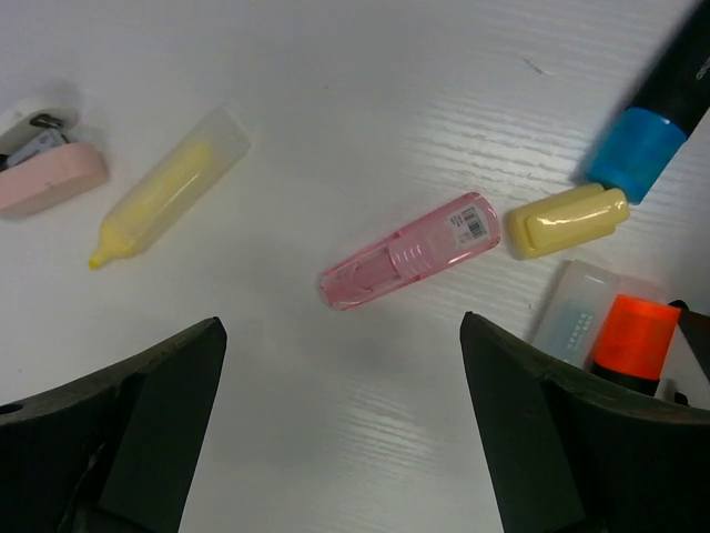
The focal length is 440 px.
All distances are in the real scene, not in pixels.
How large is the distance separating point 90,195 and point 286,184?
10.2cm

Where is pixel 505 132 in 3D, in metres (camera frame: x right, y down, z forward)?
(0.068, -0.063, 0.200)

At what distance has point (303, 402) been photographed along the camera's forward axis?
220 mm

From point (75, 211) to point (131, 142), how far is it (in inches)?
1.82

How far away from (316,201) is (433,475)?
0.147m

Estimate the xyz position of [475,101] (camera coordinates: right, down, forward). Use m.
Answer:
(0.054, -0.077, 0.199)

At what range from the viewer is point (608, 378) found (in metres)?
0.192

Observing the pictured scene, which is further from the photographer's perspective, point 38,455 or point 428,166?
point 428,166

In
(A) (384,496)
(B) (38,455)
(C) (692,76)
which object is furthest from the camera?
(A) (384,496)

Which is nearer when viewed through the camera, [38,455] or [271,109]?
[38,455]

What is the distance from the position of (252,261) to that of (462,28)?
0.478 feet

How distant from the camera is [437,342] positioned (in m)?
0.211

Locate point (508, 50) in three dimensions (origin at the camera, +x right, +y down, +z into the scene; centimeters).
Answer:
(6.8, -9.9, 19.6)

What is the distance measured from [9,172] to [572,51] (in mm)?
261

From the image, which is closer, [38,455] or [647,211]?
[38,455]

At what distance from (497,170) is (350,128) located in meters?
0.071

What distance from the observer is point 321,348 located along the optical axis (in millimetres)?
217

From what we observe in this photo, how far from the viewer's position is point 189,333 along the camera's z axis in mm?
126

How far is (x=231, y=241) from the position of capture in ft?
0.708

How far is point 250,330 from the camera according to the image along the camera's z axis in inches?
8.63

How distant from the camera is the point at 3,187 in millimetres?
200

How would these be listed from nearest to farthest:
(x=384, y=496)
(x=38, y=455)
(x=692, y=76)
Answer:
1. (x=38, y=455)
2. (x=692, y=76)
3. (x=384, y=496)

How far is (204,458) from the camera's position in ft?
0.748
